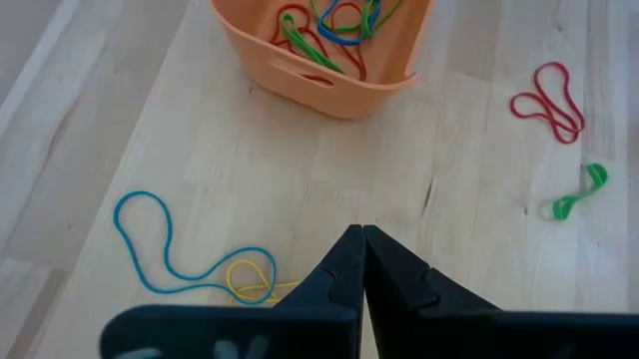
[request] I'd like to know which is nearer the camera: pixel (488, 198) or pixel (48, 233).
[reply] pixel (48, 233)
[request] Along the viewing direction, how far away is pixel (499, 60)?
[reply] 30.5 cm
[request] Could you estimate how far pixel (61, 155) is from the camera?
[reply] 23.4 cm
